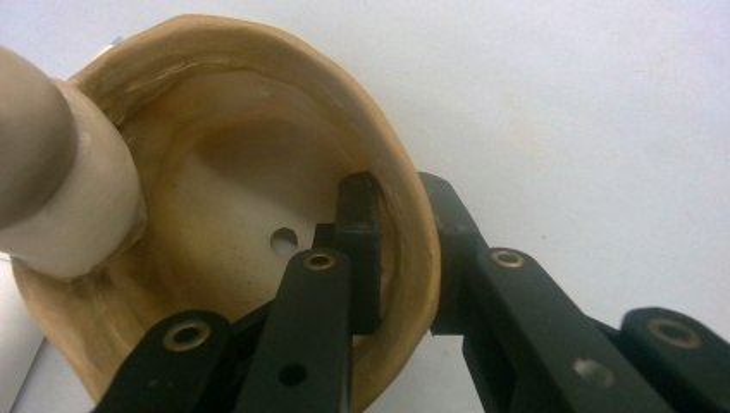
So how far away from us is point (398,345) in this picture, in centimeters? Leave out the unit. 8.1
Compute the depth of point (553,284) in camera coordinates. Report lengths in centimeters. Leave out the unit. 6.8
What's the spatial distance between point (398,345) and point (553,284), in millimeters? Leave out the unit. 34
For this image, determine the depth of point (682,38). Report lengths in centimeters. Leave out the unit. 18.4
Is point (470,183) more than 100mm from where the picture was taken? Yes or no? yes
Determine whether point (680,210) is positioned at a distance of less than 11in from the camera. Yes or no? yes
